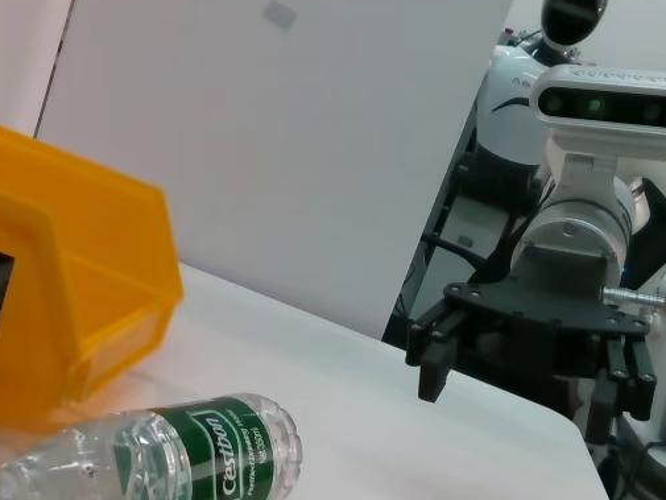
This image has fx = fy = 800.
which one is more distant the point at (364, 127) or the point at (471, 139) -> The point at (471, 139).
which one is more distant the point at (186, 327) or the point at (392, 286) -> The point at (392, 286).
which one is more distant the point at (293, 174) or the point at (34, 292) -> The point at (293, 174).
Under 50 centimetres from the camera, the point at (11, 441)? -> Yes.
